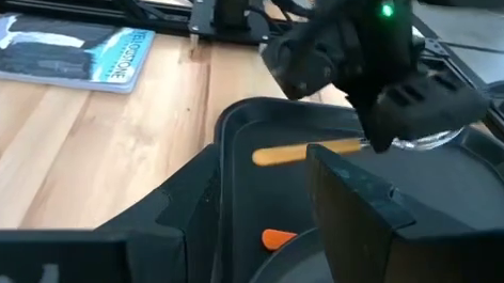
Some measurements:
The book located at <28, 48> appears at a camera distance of 44.0 centimetres.
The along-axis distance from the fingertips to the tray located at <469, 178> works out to 23.6 centimetres.
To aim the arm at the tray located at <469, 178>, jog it 25.5 centimetres right and 16.8 centimetres down.
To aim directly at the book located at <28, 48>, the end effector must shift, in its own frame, down.
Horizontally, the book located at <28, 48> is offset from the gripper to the left.
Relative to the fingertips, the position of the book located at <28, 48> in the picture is higher.
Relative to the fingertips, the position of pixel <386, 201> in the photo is lower.
